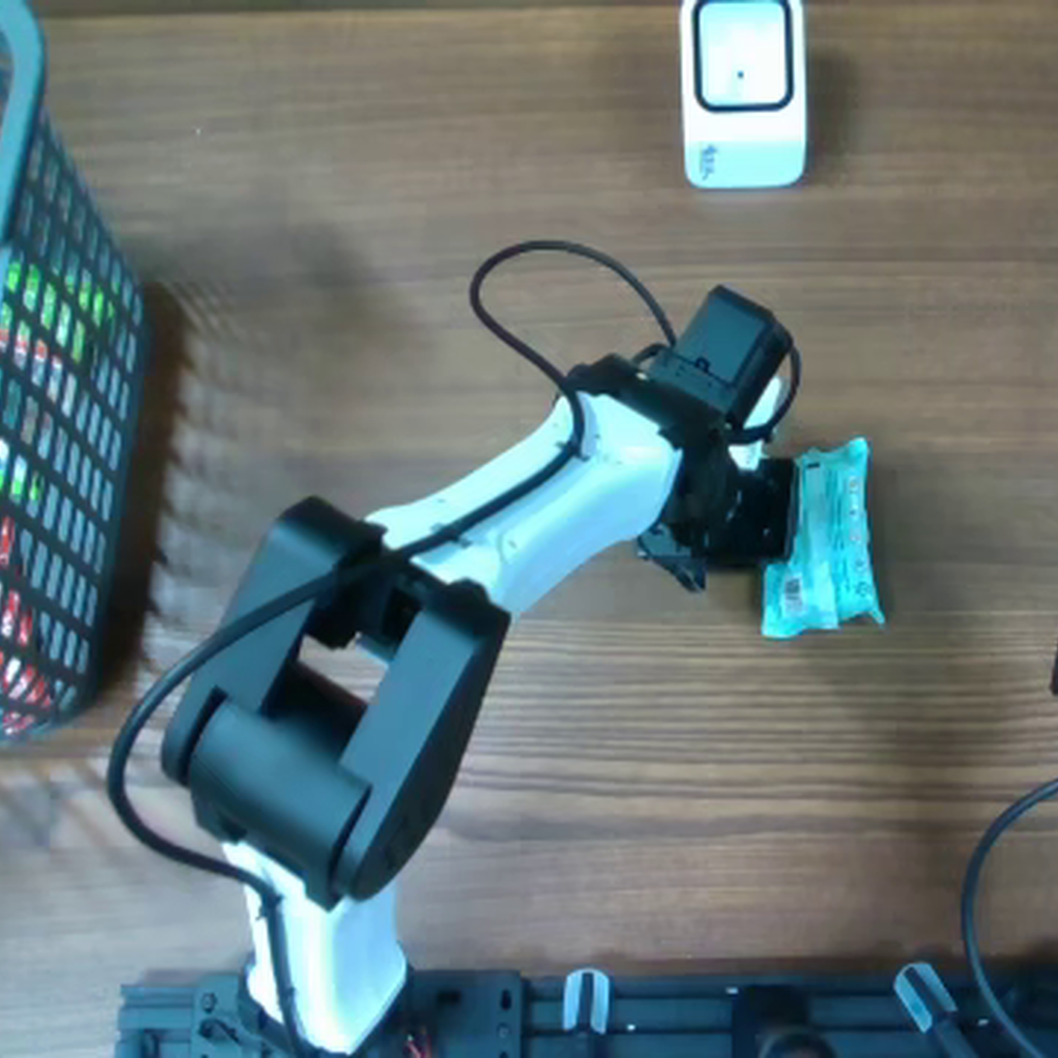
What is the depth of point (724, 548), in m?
0.813
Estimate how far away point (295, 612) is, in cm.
47.8
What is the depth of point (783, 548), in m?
0.802
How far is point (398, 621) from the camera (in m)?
0.504
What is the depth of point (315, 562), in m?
0.476
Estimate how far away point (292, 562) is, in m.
0.478
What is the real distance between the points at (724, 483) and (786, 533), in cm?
6.0
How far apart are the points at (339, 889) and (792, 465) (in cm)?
41.6
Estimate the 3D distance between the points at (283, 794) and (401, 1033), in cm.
28.2
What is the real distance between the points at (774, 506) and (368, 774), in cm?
38.8
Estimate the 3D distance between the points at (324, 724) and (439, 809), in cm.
6.1
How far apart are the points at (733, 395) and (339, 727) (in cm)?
30.2
